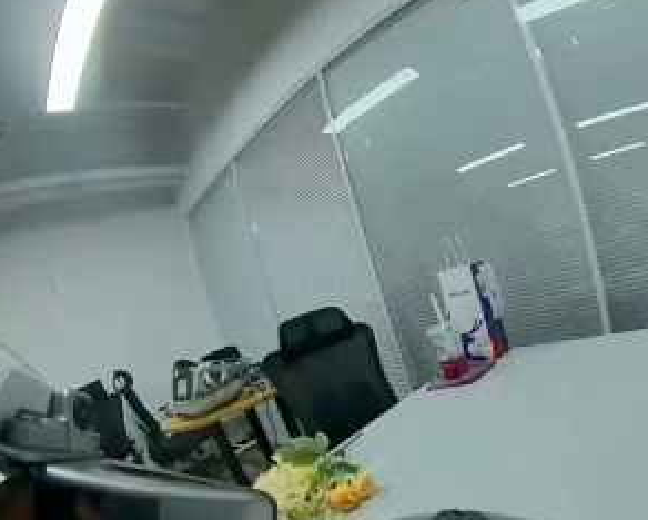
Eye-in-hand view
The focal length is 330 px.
**Question:** How far is pixel <265, 198> from me, looking through this camera? Answer in a sentence.
**Answer:** It's about 8.9 feet away.

**Question:** Is the gap between the camera and pixel <289, 98> smaller than 20 feet? Reply YES or NO.
**Answer:** YES

**Question:** Find the depth of pixel <302, 392>. Answer in a sentence.
**Answer:** The camera is 4.9 feet from pixel <302, 392>.

